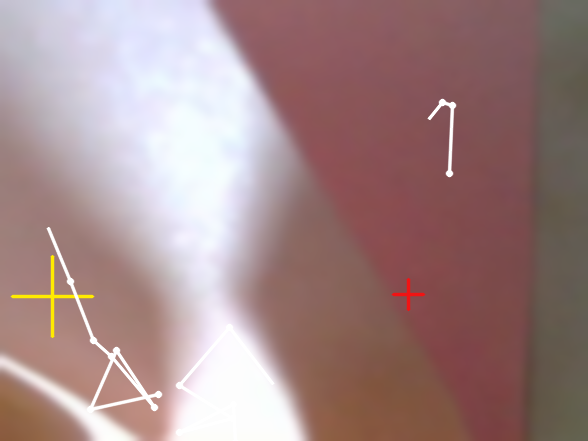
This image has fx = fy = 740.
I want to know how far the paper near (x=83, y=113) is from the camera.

0.091 meters

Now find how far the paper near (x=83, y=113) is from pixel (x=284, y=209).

0.031 meters

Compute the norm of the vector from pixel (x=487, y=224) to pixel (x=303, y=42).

0.023 meters

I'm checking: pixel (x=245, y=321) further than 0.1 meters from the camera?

no

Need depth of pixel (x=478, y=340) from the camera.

0.066 meters

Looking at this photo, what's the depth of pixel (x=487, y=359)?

0.066 meters

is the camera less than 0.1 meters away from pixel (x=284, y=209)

yes

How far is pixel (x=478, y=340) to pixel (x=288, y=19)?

0.034 meters

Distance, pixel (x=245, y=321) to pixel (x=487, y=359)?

0.029 meters

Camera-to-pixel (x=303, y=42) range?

0.069 meters

